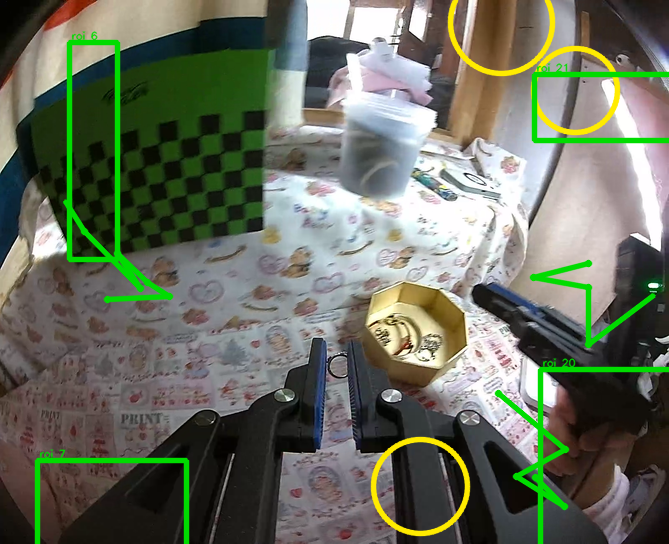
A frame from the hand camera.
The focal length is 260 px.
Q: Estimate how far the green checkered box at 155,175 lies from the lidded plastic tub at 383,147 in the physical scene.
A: 19.1 centimetres.
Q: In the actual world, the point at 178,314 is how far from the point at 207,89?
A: 22.2 centimetres.
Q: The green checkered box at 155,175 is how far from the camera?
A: 12.4 centimetres.
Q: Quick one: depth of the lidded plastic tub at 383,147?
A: 21.3 centimetres.
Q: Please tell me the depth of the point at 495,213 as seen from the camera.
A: 30.2 centimetres.
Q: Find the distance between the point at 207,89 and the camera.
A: 10.0 centimetres.
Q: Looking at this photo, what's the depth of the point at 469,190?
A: 31.5 centimetres.
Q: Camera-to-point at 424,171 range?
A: 34.1 centimetres.
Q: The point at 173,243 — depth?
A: 16.6 centimetres.
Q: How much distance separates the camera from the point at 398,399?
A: 7.6 centimetres.
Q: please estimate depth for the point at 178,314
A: 24.1 centimetres.
